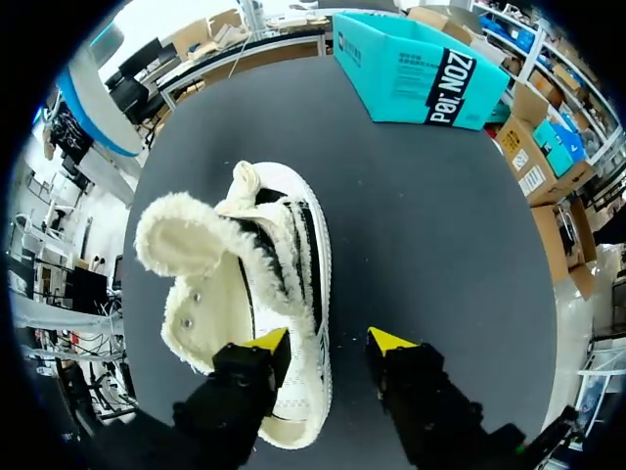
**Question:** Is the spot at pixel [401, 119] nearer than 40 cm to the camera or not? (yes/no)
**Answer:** Yes.

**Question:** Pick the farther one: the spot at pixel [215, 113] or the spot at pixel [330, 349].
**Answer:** spot at pixel [215, 113]

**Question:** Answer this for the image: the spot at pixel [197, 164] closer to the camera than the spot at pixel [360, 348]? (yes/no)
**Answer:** No.

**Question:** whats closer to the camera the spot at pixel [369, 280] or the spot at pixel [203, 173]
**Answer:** spot at pixel [369, 280]

